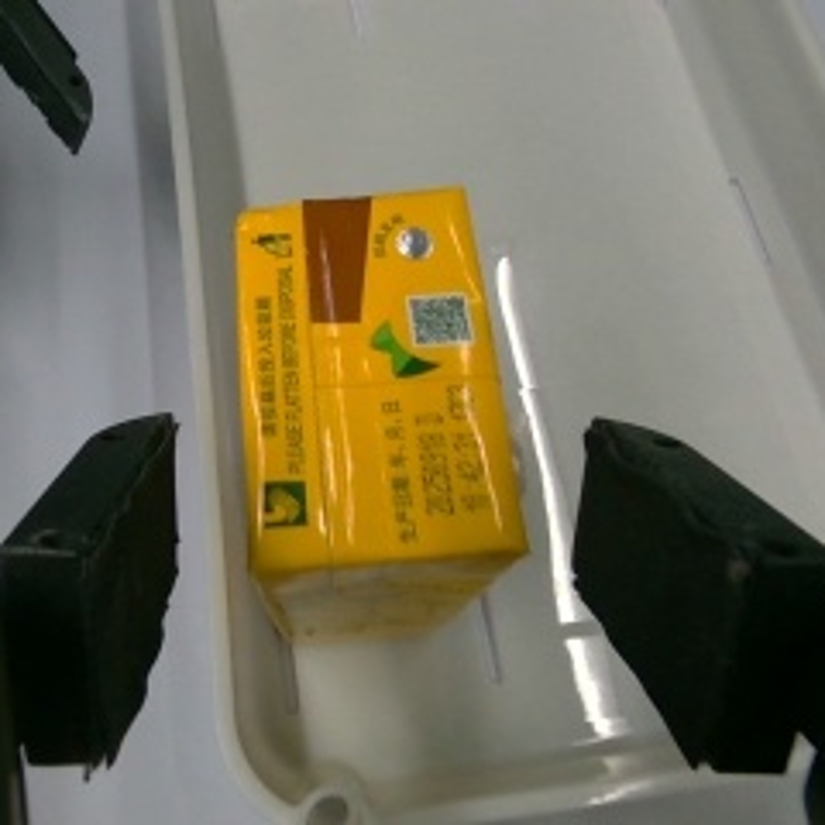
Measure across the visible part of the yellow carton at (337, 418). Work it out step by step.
Actual size ≈ 4.0 cm
Endpoints: (244, 426), (501, 405)
Apparent size = √((501 - 244)² + (426 - 405)²) = 258 px
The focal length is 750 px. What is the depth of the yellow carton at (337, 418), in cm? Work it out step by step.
Depth = focal length · actual size / apparent size = 750 · 4.0 / 258 = 11.6 cm
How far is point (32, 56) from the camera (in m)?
0.19
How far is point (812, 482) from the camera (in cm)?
22.3
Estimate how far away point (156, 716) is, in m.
0.20
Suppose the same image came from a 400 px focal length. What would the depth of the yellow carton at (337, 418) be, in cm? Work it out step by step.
Depth = focal length · actual size / apparent size = 400 · 4.0 / 258 = 6.2 cm
